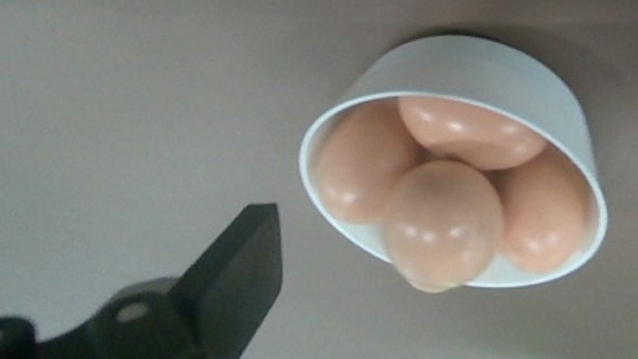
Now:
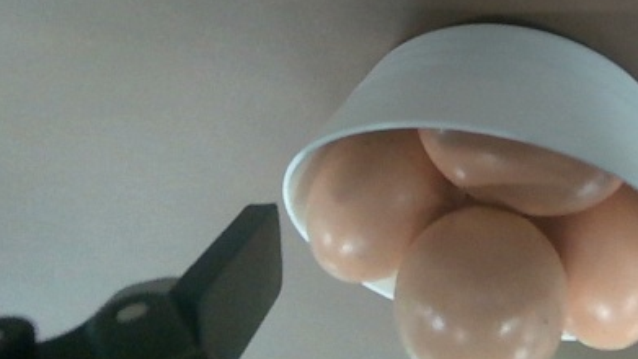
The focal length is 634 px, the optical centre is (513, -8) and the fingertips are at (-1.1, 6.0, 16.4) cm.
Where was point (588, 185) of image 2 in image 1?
[520, 146]
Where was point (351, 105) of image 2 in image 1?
[355, 88]
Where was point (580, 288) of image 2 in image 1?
[515, 224]
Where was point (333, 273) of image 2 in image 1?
[336, 221]
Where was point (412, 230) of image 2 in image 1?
[392, 180]
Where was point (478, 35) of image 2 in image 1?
[450, 41]
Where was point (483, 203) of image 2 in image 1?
[445, 159]
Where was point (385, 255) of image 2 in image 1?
[374, 200]
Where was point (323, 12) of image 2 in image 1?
[335, 25]
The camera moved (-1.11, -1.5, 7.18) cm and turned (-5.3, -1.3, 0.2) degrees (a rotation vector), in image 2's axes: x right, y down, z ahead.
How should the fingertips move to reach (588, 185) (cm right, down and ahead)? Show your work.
Match in image 1: (520, 146)
Lens distortion: small
Without the rotation = (520, 146) rotated by (5.3, 1.3, -0.2) degrees = (535, 85)
Shift in y = 85 − 185 = -100 px
Pixels from centre = 85 − (-8) = 93 px
Depth = (focal length × move down − pixels from centre × move ahead) ÷ shift = (634 × (-1.5) − 93 × 7.18) ÷ (-100) = (-951 − 667.74) ÷ (-100) = -1618.74 ÷ (-100) = 16.2 cm
Right of the camera = (x − centre x) × depth ÷ focal length = (588 − 513) × 16.2 ÷ 634 = 1.9 cm
Down from the camera = (y − centre y) × depth ÷ focal length = (185 − (-8)) × 16.2 ÷ 634 = 4.9 cm
From the fingertips = (right, down, depth) − fingertips = (1.9, 4.9, 16.2) − (-1.1, 6.0, 16.4) = (3.0, -1.1, -0.2) cm
Between the fingers? maybe
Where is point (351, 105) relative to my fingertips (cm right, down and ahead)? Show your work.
Match in image 1: (355, 88)
Lens distortion: small
Without the rotation = (355, 88) rotated by (5.3, 1.3, -0.2) degrees = (372, 29)
Shift in y = 29 − 105 = -76 px
Pixels from centre = 29 − (-8) = 37 px
Depth = (focal length × move down − pixels from centre × move ahead) ÷ shift = (634 × (-1.5) − 37 × 7.18) ÷ (-76) = (-951 − 265.66) ÷ (-76) = -1216.66 ÷ (-76) = 16.0 cm
Right of the camera = (x − centre x) × depth ÷ focal length = (351 − 513) × 16.0 ÷ 634 = -4.1 cm
Down from the camera = (y − centre y) × depth ÷ focal length = (105 − (-8)) × 16.0 ÷ 634 = 2.9 cm
From the fingertips = (right, down, depth) − fingertips = (-4.1, 2.9, 16.0) − (-1.1, 6.0, 16.4) = (-3.0, -3.1, -0.4) cm
Between the fingers? no
